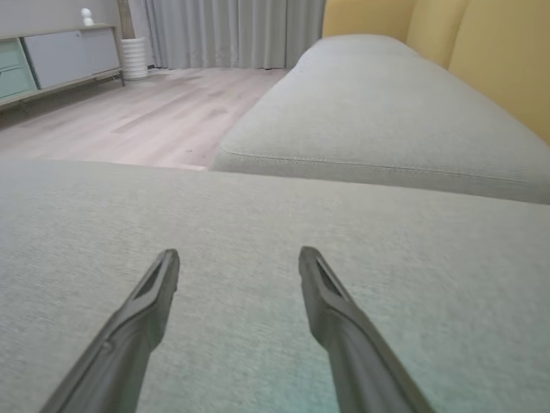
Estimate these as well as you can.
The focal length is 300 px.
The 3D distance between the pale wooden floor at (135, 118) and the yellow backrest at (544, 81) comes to 1.844 m.
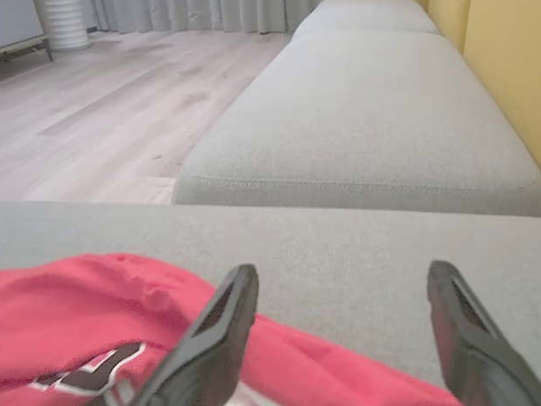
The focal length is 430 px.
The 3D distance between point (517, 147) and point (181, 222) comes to 0.510 m.
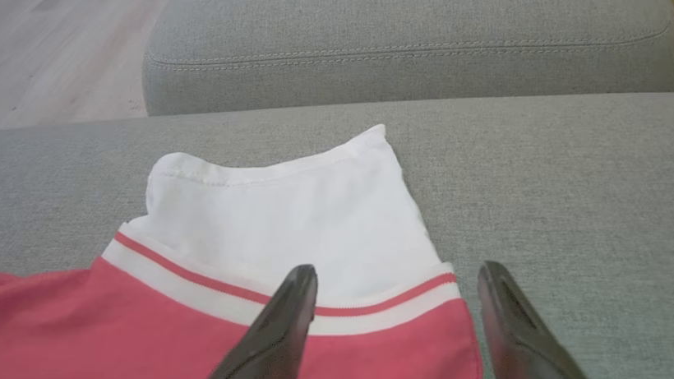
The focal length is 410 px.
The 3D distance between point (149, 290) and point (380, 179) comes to 0.117 m.
